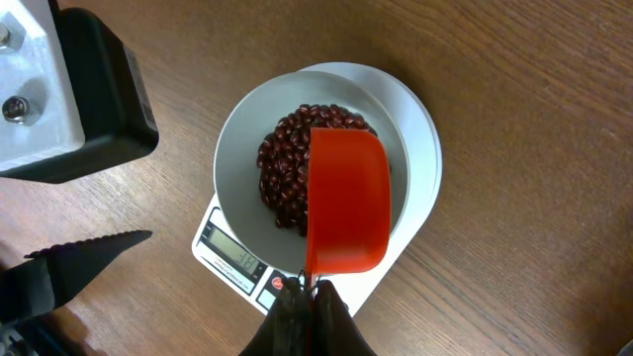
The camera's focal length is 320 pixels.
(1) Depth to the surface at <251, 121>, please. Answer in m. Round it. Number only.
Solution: 0.21
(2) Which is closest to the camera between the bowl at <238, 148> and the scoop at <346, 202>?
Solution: scoop
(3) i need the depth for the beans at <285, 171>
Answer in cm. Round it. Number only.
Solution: 23
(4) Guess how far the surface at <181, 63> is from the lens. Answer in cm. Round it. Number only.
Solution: 30
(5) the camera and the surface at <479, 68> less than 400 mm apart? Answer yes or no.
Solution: yes
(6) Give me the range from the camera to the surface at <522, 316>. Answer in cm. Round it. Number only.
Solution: 24
